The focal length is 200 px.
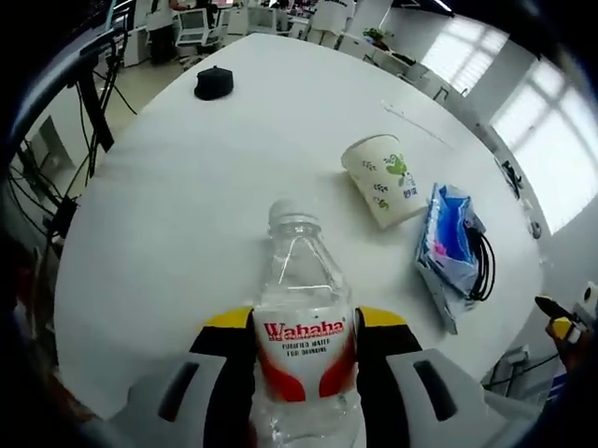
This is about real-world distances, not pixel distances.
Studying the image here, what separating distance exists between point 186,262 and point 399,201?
18.3 centimetres

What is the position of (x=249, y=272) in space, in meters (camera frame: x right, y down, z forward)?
(-0.042, 0.037, 0.142)

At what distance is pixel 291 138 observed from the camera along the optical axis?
224 mm

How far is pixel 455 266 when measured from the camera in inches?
6.26

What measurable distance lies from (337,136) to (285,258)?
209mm

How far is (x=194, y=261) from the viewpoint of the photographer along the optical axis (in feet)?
0.434

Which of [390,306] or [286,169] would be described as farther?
[286,169]

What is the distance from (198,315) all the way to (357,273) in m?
0.135

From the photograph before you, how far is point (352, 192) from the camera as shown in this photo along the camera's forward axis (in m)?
0.210

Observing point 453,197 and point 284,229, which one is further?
point 453,197

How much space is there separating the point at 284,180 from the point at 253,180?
0.100ft

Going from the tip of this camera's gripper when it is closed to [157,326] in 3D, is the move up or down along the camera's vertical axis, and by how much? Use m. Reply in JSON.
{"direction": "down", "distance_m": 0.026}

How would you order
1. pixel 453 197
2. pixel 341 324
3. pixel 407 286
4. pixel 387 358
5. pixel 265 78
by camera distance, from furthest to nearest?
pixel 265 78
pixel 453 197
pixel 407 286
pixel 341 324
pixel 387 358

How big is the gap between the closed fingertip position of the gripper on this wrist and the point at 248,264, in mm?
50

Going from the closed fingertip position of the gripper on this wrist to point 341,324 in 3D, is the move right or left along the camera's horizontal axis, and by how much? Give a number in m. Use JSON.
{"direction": "right", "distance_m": 0.020}

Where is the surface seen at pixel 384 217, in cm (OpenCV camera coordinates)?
(7.2, -0.5, 17.1)

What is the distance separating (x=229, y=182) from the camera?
6.78 inches

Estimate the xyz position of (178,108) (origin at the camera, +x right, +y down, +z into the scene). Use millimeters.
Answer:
(-179, -161, 202)

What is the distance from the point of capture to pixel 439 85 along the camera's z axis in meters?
2.171

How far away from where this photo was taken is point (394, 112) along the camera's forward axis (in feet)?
1.281

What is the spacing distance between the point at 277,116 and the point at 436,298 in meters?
0.295

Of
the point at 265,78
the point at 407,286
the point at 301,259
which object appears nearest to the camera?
the point at 301,259

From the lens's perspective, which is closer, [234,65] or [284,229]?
[284,229]

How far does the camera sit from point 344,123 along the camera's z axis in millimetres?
279

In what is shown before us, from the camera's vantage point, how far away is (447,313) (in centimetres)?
15.0

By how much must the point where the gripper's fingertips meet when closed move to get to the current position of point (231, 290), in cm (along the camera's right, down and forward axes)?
(-5.2, -0.1, 0.7)

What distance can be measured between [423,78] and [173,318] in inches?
144.01
